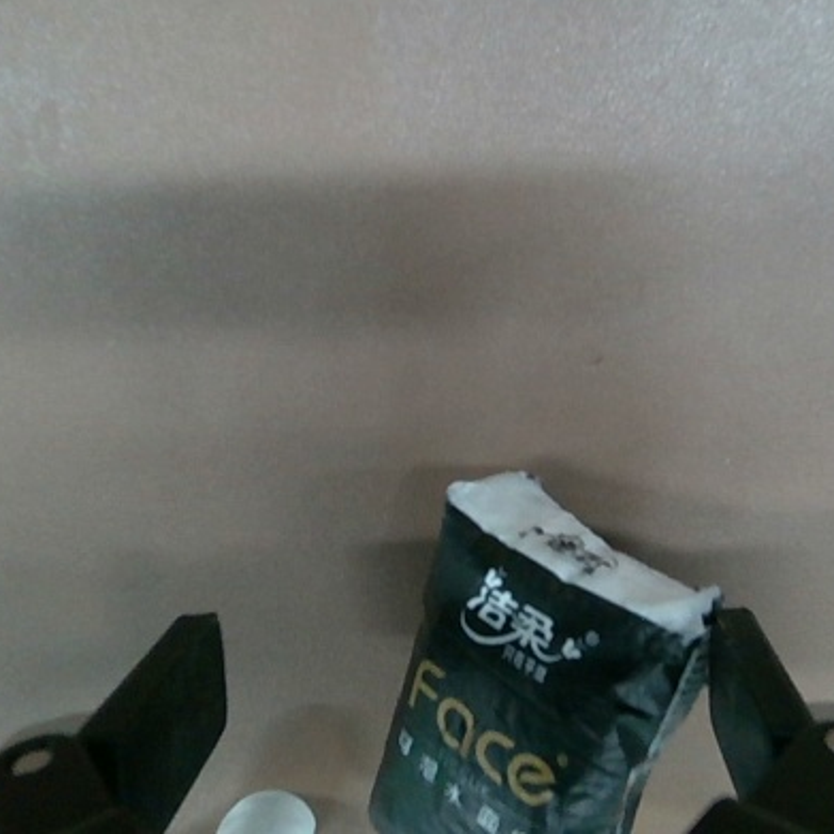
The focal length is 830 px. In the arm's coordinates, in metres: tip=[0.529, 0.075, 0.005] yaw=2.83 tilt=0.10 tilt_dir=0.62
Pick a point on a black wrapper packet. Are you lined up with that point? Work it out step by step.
Black wrapper packet: pixel (538, 675)
Where the gripper would land: (467, 625)
Error right in the picture ≈ 0.015 m
Error up in the picture ≈ 0.009 m, ignoring height (the point only appears below the landing spot because of the viewpoint)
Picture right, in the arm's axes = (cos(yaw), sin(yaw)) = (cos(2.83), sin(2.83)) = (-0.952, 0.307)
Picture up, in the arm's axes = (-sin(yaw), cos(yaw)) = (-0.307, -0.952)
Move = error right × picture right + error up × picture up = 0.015 × (-0.952, 0.307) + 0.009 × (-0.307, -0.952) = (-0.017, -0.004) m
New position = tip + move = (0.529, 0.075) + (-0.017, -0.004) = (0.512, 0.071) m
Length of the move = √((-0.017)² + (-0.004)²) = 0.017 m
Lined up (within 0.02 m)? 0.017 < 0.02, so yes
